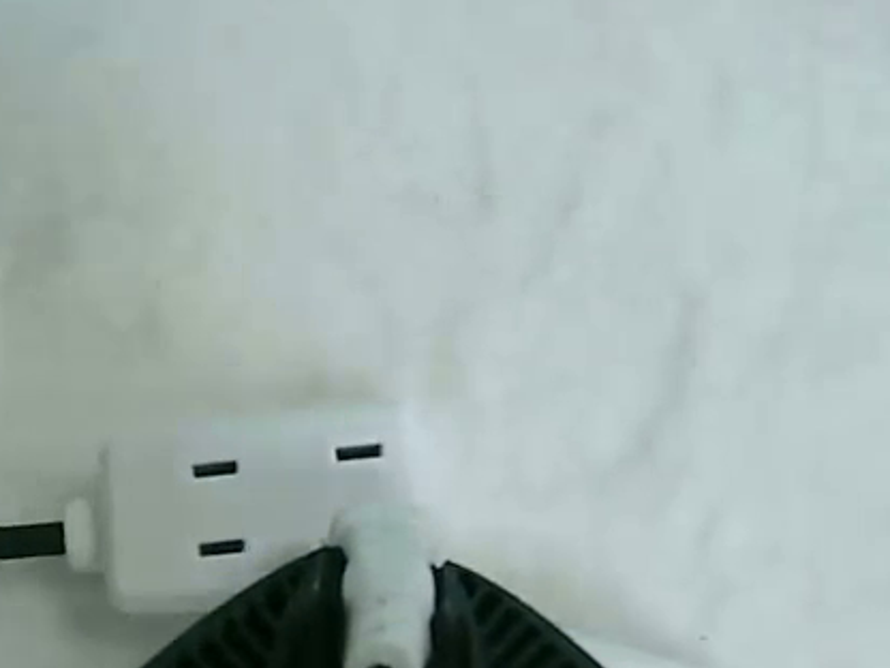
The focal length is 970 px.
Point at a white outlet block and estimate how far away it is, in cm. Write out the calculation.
Position in the image: (244, 517)
Edges: (64, 542), (400, 475)
Apparent span = √((400 − 64)² + (542 − 475)²) = 343 px
Physical span ≈ 5.7 cm
Distance = focal length × physical span ÷ apparent span = 970 × 5.7 ÷ 343 = 16.1 cm
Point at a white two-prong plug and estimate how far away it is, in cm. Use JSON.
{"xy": [386, 566], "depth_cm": 13.1}
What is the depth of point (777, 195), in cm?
17.1
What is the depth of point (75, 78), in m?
0.180
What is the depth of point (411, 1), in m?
0.180
